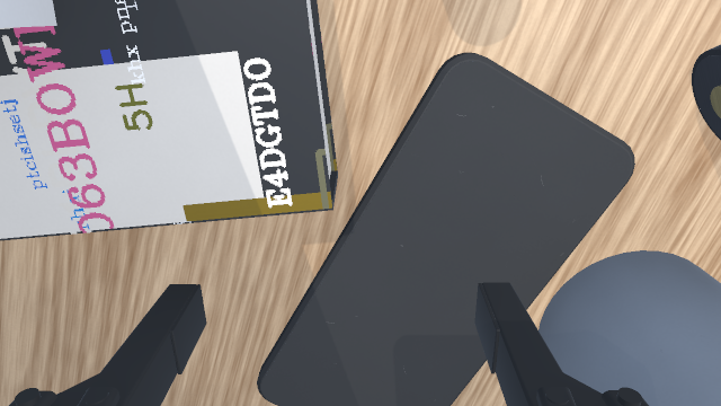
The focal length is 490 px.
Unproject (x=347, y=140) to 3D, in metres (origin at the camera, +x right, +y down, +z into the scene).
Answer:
(-0.004, -0.021, 0.165)

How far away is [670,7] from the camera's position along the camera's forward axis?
15.1cm

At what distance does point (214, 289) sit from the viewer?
18.6cm

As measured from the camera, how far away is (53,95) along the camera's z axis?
0.418 ft

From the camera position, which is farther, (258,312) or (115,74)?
(258,312)

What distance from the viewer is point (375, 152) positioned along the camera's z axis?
167mm

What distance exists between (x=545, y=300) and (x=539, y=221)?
38mm

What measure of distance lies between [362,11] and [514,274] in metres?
0.10

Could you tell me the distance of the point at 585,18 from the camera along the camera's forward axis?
152 mm

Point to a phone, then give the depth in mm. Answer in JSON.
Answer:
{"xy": [443, 234], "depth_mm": 169}

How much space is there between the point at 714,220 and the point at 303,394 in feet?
0.54

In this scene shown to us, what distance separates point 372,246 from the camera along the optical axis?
0.17 m

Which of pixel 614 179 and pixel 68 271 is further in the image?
pixel 68 271

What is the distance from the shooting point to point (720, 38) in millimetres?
154

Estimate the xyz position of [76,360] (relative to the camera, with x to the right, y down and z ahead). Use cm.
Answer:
(-11.4, 6.3, 19.8)

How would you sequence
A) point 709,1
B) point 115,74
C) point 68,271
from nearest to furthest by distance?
point 115,74 → point 709,1 → point 68,271

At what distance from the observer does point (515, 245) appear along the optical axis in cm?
17.0

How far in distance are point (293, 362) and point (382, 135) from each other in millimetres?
92
